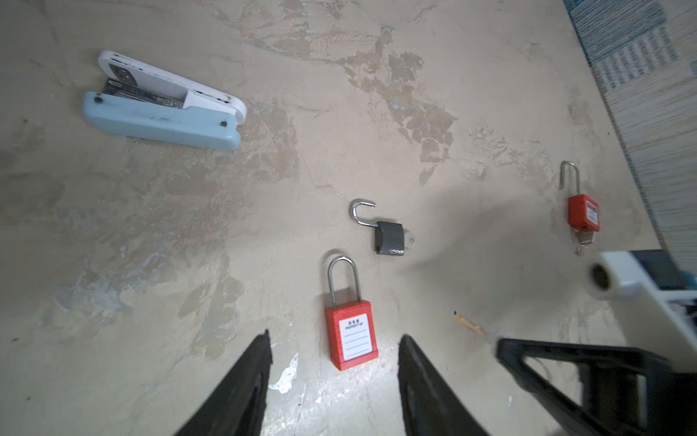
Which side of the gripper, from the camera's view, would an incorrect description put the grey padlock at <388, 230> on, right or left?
Left

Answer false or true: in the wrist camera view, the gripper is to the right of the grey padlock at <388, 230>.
False

